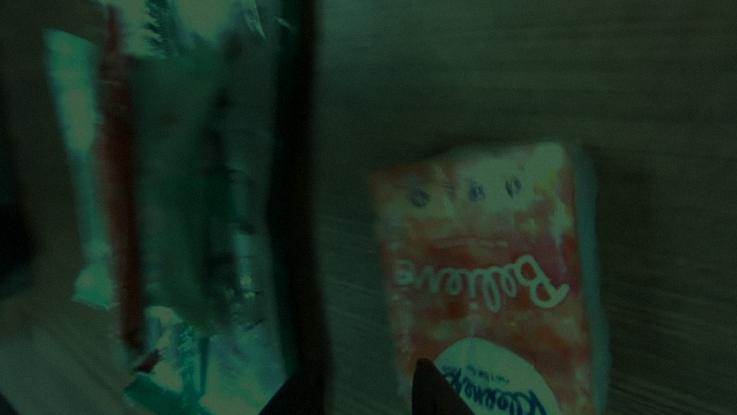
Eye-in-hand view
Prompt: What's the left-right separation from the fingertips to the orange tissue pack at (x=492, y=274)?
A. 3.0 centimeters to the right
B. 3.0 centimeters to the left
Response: A. 3.0 centimeters to the right

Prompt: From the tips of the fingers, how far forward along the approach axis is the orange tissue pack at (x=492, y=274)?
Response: 1.3 centimeters.

